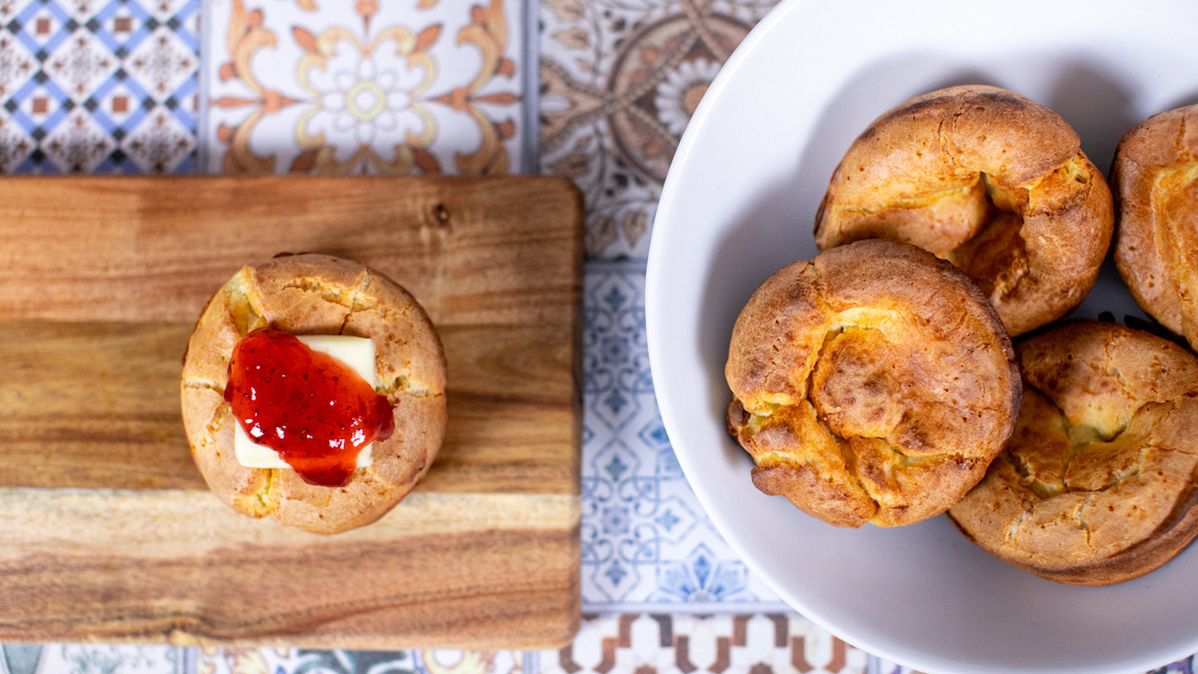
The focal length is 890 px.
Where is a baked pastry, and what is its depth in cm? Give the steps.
Location: (979, 198)
Endpoints: (850, 147), (1108, 246)
Apparent size = sqrt((1108 - 850)^2 + (246 - 147)^2) = 276 px
Physical size ≈ 7.1 cm
Depth = focal length * physical size / apparent size = 890 * 7.1 / 276 = 22.9 cm
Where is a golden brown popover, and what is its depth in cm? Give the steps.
Location: (871, 384)
Endpoints: (728, 365), (1017, 406)
Apparent size = sqrt((1017 - 728)^2 + (406 - 365)^2) = 292 px
Physical size ≈ 7.4 cm
Depth = focal length * physical size / apparent size = 890 * 7.4 / 292 = 22.6 cm
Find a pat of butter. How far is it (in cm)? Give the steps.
Location: (325, 346)
Endpoints: (248, 466), (367, 338)
Apparent size = sqrt((367 - 248)^2 + (466 - 338)^2) = 175 px
Physical size ≈ 4.9 cm
Depth = focal length * physical size / apparent size = 890 * 4.9 / 175 = 24.9 cm
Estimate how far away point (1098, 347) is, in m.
0.237
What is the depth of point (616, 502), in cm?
31.8
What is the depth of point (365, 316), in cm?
26.3
